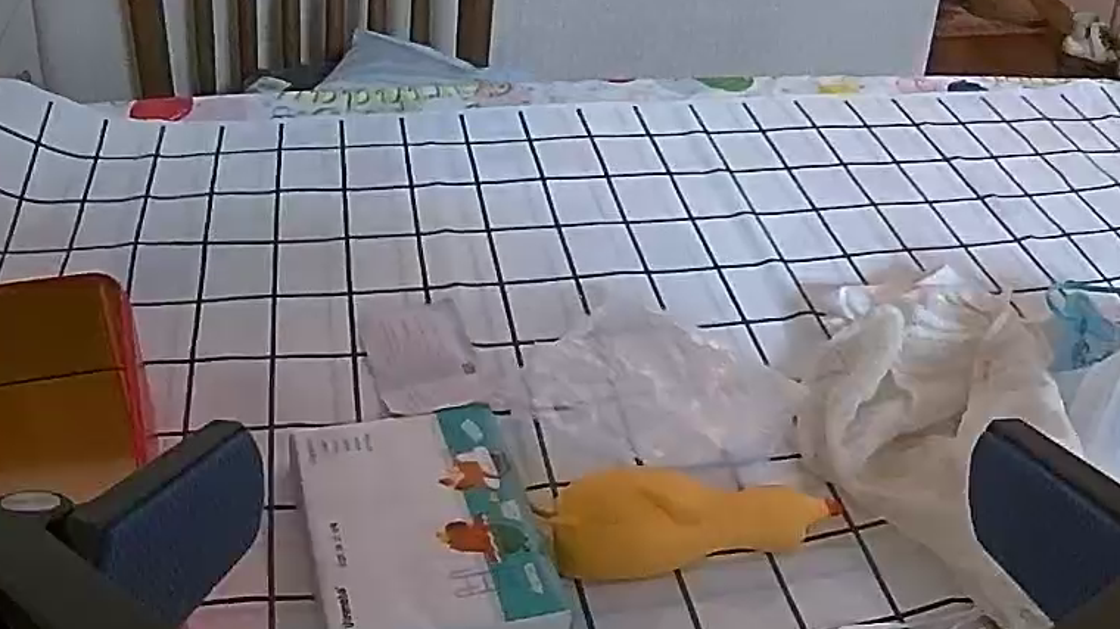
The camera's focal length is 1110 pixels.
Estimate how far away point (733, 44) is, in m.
1.580
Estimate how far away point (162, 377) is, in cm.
47.1
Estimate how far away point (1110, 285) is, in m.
0.598
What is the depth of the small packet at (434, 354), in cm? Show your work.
Physical size ≈ 5.0 cm
Edges: (369, 368), (473, 346)
Size in pixels = √((473 - 369)² + (368 - 346)²) = 106 px
Distance from the camera = focal length × physical size / size in pixels = 1110 × 5.0 / 106 = 52.4 cm
